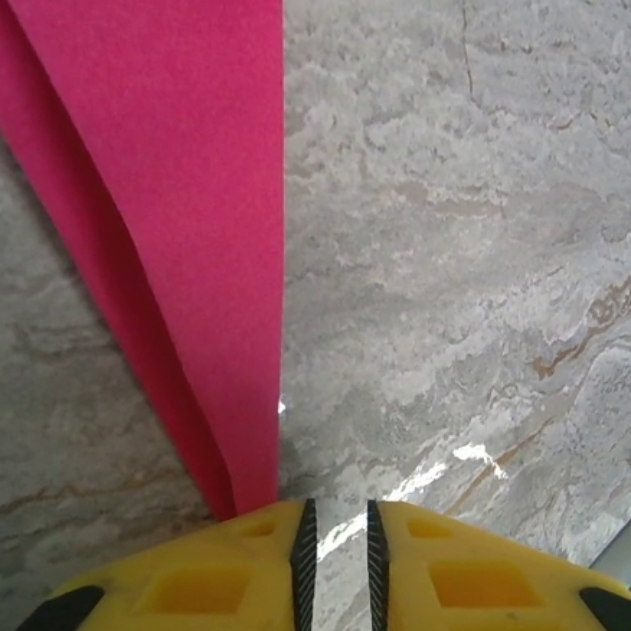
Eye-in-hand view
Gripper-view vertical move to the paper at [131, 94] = up
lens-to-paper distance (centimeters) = 6.6
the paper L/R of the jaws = left
